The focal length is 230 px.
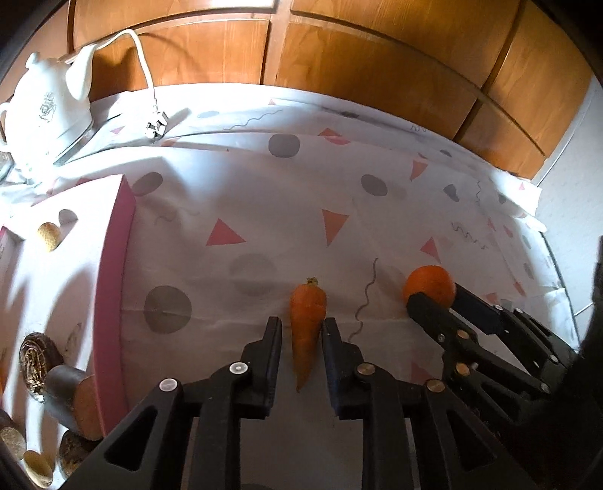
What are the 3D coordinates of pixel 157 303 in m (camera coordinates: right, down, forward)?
(-0.082, 0.024, 0.115)

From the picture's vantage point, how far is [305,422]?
100 millimetres

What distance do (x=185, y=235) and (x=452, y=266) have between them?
232 mm

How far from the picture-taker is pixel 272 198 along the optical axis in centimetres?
17.9

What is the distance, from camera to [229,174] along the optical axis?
181 millimetres

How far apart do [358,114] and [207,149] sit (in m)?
0.26

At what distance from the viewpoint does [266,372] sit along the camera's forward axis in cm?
7.8

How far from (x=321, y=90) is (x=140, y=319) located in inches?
14.85

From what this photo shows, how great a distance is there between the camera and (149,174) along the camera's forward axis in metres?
0.16

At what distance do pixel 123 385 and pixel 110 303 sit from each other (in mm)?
45

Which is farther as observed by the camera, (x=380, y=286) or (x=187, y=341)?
(x=380, y=286)

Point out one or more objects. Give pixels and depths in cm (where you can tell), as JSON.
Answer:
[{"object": "carrot", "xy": [307, 328], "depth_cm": 11.6}, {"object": "white kettle", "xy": [49, 113]}, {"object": "pink-rimmed white box", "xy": [109, 287], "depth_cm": 9.5}]

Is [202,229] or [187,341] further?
[202,229]

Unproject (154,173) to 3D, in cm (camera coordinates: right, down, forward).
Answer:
(-12.8, -7.8, 16.4)

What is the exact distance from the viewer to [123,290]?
0.368ft

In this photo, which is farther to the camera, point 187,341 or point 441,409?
point 187,341

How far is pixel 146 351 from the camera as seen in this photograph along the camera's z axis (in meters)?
0.10

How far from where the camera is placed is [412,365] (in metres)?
0.13
